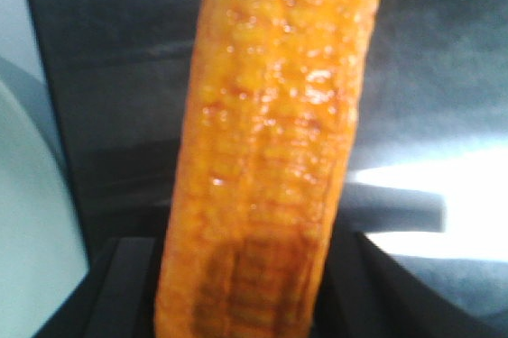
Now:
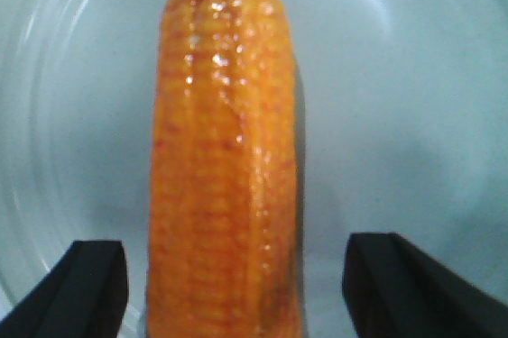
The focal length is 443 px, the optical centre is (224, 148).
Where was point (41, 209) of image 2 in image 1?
out of view
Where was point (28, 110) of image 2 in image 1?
out of view
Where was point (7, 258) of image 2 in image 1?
out of view
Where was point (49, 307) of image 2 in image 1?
on the gripper
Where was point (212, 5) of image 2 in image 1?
out of view
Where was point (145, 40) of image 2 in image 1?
out of view
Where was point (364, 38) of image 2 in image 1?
out of view
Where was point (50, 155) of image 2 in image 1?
out of view
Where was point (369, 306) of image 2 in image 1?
on the gripper
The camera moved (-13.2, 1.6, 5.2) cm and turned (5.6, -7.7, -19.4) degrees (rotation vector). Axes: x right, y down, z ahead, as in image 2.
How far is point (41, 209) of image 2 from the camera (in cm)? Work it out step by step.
Same point in image 1: out of view, so can't triangulate
Depth ≈ 16.2 cm
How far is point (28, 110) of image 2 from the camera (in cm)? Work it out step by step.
Same point in image 1: out of view, so can't triangulate
Depth ≈ 16.4 cm
